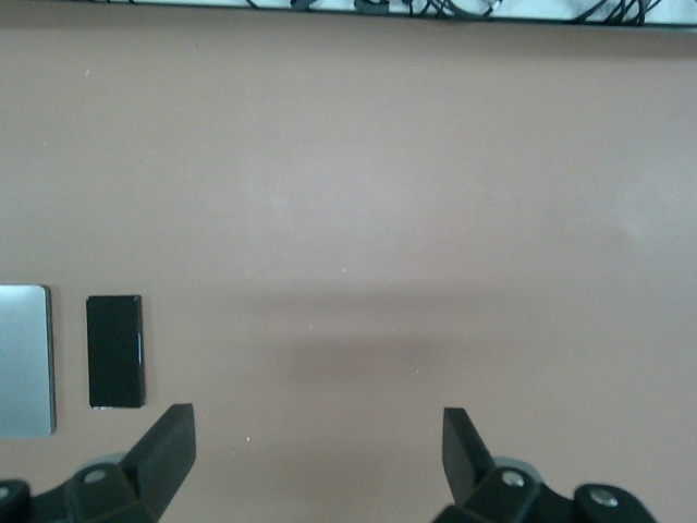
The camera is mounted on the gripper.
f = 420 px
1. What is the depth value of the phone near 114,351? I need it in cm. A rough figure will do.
Approximately 58 centimeters.
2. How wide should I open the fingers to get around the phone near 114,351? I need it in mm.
Maybe 77 millimeters.
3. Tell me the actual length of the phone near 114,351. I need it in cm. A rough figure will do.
around 16 centimeters
